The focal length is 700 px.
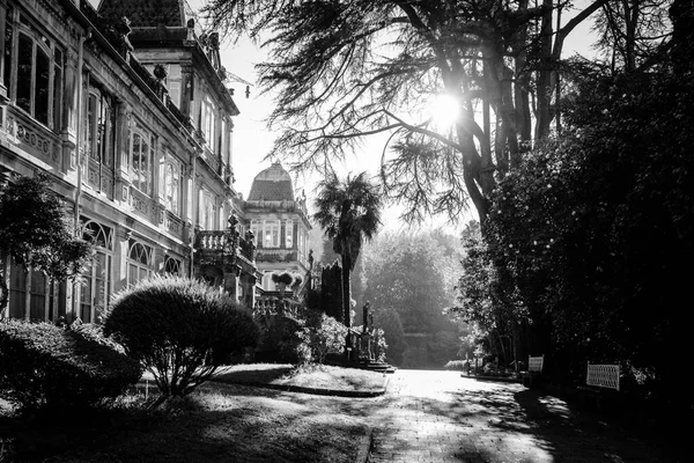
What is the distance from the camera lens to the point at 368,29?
722 inches

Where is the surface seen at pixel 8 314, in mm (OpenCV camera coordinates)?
(-6599, 1613, 13648)

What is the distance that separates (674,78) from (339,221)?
2929cm

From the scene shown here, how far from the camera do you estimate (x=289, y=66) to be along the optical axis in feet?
56.9

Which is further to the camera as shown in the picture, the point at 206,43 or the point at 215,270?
the point at 215,270

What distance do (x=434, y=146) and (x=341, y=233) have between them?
14963 millimetres

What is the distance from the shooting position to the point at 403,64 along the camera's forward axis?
63.7 feet

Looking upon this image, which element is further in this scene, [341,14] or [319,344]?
[319,344]

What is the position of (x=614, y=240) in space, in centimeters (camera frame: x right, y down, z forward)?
(412, 13, 1077)

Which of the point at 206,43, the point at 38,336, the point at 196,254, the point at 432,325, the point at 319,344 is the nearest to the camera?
the point at 38,336

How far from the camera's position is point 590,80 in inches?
674

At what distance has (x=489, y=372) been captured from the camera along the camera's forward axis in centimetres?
3070

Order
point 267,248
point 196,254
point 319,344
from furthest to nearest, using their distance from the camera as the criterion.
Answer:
point 267,248 > point 196,254 > point 319,344

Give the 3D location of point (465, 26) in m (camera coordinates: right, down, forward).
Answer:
(2.90, -5.02, 17.11)

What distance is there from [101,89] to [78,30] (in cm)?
240

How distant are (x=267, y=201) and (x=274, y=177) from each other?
394cm

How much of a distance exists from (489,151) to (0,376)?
1763 cm

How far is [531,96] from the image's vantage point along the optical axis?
77.3 feet

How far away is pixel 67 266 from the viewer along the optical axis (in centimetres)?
1224

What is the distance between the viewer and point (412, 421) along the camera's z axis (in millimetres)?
12180

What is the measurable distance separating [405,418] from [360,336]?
2394 centimetres

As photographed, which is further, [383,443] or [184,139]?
[184,139]

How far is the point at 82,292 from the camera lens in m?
18.2
